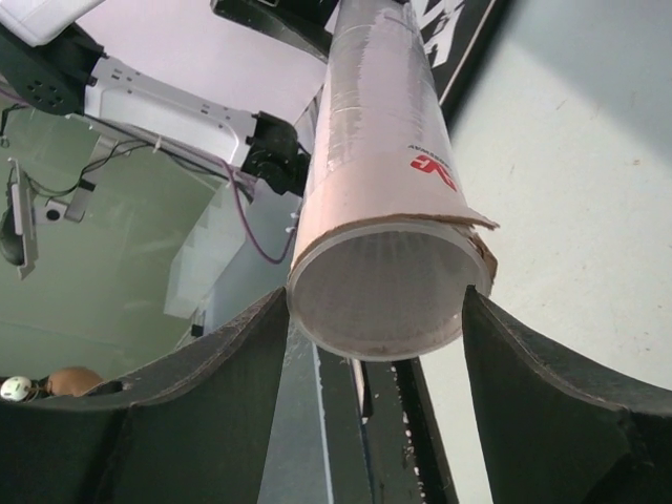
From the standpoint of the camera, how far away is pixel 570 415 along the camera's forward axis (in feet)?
0.212

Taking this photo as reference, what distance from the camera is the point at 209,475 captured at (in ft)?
0.272

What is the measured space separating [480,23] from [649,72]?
0.215 m

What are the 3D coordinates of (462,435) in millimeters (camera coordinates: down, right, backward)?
(149, 103, -359)

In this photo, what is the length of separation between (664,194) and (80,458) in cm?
35.2

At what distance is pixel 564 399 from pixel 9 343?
6.433 feet

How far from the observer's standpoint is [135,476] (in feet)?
0.197

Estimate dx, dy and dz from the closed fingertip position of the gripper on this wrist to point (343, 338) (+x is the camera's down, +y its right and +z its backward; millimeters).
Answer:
(14, -10, -12)

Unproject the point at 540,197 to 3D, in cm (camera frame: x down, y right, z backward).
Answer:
(-4.7, 17.7, -37.6)

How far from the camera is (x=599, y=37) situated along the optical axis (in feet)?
1.252

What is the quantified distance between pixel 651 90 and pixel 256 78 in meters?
0.735

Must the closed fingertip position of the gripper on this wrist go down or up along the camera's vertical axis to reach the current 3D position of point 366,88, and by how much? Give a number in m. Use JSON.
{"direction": "up", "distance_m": 0.091}

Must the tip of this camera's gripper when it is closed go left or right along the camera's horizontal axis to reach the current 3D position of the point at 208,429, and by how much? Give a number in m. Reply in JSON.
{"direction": "left", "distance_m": 0.035}

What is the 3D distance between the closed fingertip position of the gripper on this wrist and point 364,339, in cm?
2.0

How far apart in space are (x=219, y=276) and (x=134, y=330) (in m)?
0.885

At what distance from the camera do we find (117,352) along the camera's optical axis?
1758 millimetres

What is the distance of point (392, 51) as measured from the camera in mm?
241

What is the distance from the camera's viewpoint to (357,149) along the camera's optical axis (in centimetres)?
16.5

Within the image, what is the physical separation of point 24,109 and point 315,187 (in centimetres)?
100.6

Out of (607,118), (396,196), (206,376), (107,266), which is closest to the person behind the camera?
(206,376)

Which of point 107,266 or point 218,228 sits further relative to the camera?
point 107,266

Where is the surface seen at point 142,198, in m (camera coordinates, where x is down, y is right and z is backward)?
(-0.165, -0.600, -1.471)

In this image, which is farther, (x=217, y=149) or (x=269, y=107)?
(x=269, y=107)

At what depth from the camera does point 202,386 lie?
0.264 ft

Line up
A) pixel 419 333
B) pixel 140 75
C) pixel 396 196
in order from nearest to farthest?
pixel 396 196 < pixel 419 333 < pixel 140 75

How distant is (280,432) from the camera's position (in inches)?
23.04

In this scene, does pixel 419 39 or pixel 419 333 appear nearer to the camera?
pixel 419 333
